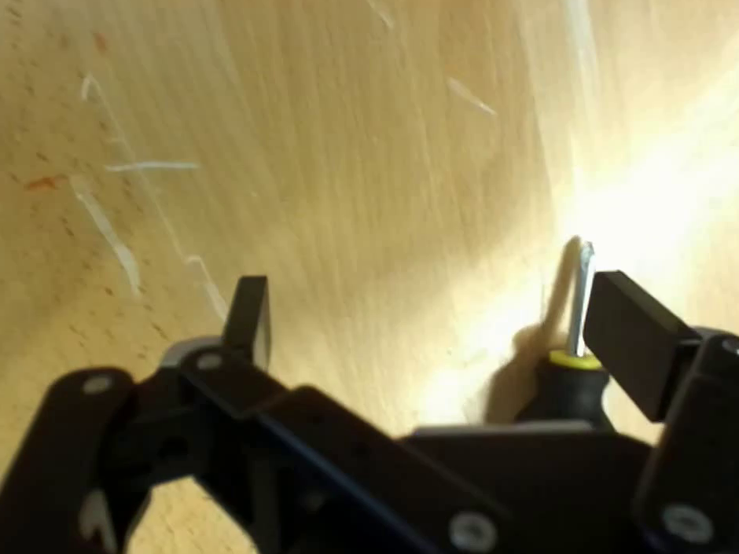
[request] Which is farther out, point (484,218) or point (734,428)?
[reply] Point (484,218)
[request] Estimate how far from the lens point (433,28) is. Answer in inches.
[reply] 7.1 in
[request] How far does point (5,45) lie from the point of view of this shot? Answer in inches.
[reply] 6.8 in
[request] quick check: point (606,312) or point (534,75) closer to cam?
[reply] Point (606,312)
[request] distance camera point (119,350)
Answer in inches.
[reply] 7.7 in
